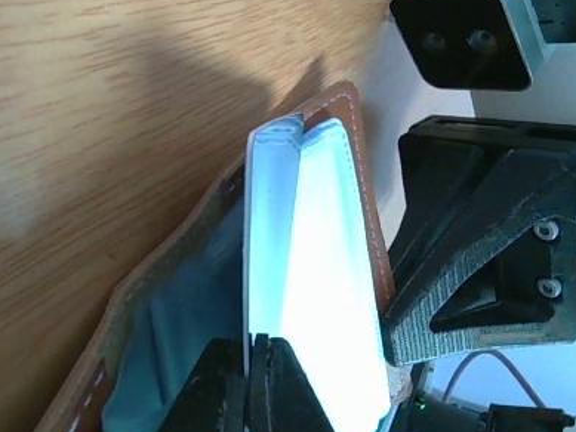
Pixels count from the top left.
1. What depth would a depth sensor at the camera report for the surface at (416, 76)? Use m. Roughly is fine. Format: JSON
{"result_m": 0.27}
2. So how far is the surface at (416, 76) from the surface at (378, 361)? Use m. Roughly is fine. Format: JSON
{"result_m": 0.15}
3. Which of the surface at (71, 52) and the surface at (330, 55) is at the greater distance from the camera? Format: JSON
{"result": "surface at (330, 55)"}
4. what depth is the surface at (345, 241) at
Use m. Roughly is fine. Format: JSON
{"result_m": 0.15}
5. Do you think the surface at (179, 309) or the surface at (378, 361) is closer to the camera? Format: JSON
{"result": "surface at (179, 309)"}
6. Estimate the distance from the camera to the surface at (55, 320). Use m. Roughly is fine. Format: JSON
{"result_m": 0.08}
